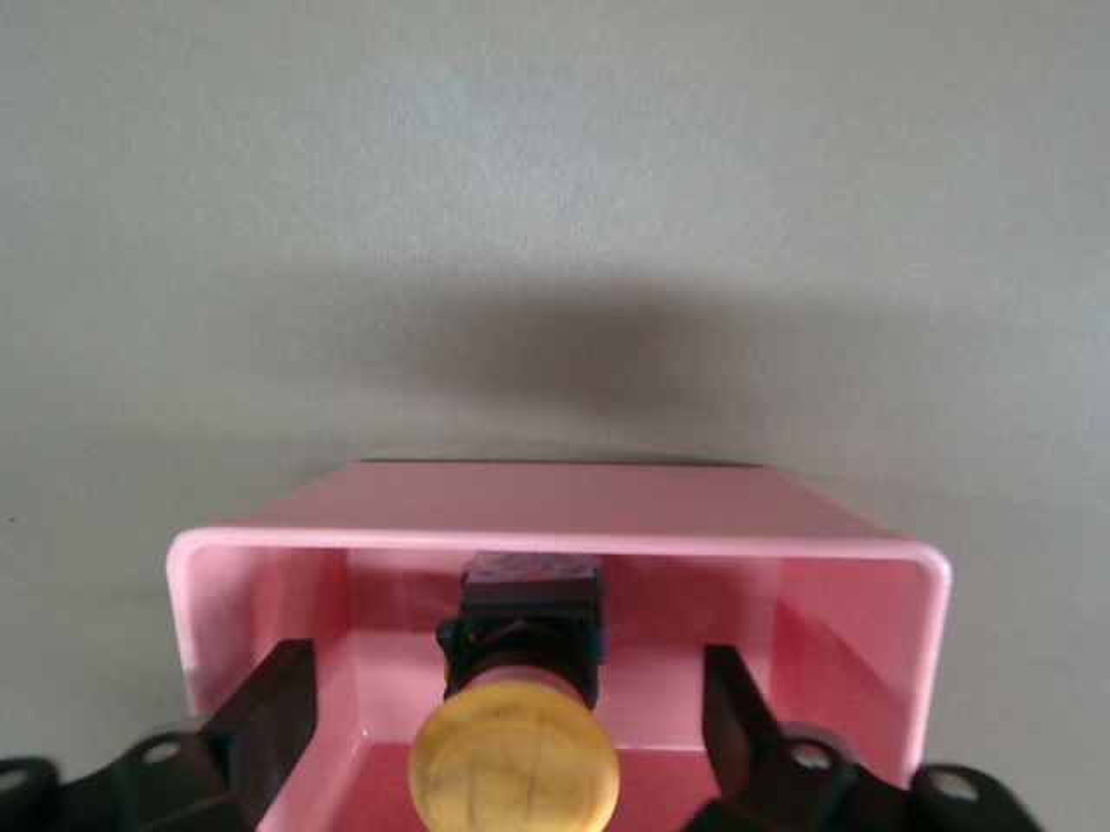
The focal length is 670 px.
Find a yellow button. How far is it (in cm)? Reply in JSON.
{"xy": [514, 758], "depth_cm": 11.4}
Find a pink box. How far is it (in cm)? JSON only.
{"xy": [245, 576], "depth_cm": 14.1}
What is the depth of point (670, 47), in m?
0.166
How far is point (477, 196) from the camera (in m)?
0.174
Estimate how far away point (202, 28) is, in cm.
16.7
